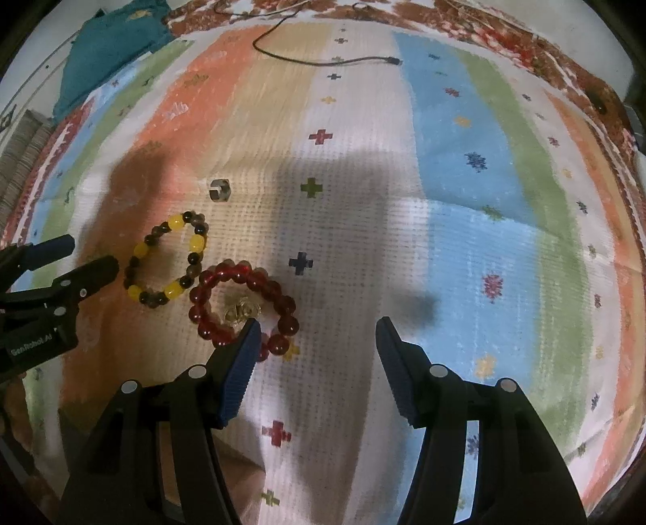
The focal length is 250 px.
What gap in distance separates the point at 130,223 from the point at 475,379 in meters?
0.309

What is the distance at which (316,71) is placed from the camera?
0.231 meters

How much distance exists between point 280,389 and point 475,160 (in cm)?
24.5

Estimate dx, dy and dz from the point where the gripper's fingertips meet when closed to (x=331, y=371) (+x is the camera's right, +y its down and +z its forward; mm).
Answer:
(5, 28, 12)

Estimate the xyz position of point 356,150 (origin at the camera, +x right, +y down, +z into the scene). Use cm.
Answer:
(2.8, -9.3, 18.7)

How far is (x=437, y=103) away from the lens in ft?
0.686

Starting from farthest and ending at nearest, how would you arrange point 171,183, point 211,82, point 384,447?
point 211,82
point 171,183
point 384,447

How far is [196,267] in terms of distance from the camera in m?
0.166

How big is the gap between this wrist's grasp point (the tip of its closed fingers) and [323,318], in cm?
2.3

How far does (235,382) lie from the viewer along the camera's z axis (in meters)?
0.079

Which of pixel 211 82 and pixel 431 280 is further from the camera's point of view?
pixel 211 82

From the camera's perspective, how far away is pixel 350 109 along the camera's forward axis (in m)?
0.205

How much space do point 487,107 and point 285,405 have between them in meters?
0.377

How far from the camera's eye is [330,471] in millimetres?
118

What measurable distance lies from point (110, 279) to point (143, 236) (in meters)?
0.066

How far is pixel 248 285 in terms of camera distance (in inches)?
6.31

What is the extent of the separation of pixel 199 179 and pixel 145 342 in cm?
14.1

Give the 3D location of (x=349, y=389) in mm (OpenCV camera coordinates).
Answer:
(17, 76, 137)

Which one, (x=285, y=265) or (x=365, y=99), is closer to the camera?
(x=285, y=265)

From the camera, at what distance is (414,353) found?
3.37 inches

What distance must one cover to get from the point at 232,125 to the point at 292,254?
0.153 metres

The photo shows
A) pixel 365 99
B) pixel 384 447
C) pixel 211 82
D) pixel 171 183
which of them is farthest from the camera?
pixel 211 82

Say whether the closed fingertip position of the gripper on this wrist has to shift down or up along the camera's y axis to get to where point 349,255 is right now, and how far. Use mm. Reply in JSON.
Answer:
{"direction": "up", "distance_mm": 43}

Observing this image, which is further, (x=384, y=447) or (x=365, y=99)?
(x=365, y=99)

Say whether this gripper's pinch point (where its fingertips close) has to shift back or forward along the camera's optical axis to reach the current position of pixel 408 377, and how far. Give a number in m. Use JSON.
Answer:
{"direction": "back", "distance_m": 0.054}

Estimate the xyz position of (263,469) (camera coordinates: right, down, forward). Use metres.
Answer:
(-0.040, 0.138, 0.122)

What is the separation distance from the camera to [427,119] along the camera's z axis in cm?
20.0
